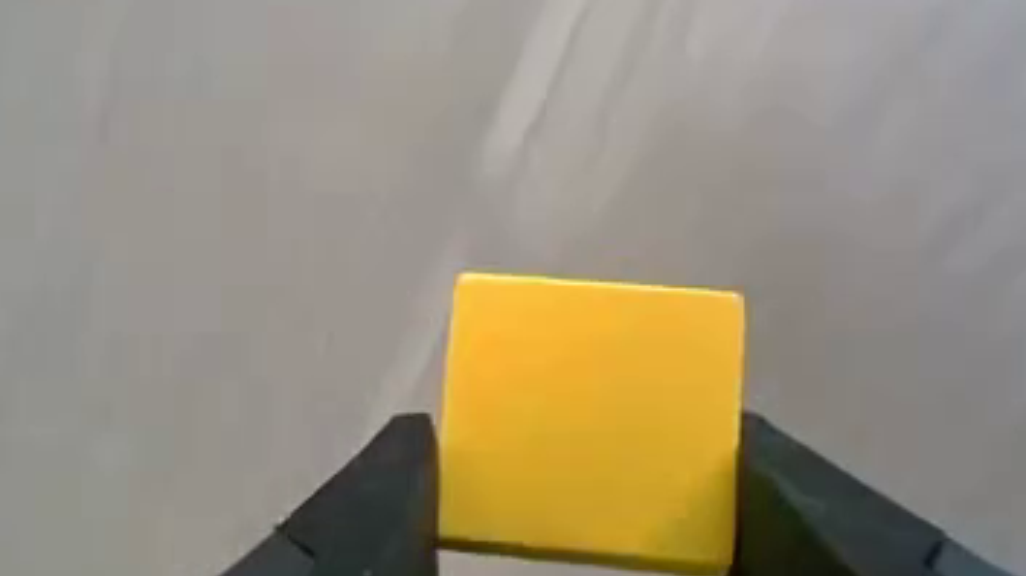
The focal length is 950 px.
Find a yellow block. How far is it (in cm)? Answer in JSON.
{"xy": [591, 397], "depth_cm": 9.1}
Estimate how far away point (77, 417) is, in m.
0.21
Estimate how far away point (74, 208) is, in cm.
20.6
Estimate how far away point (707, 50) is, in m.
0.17
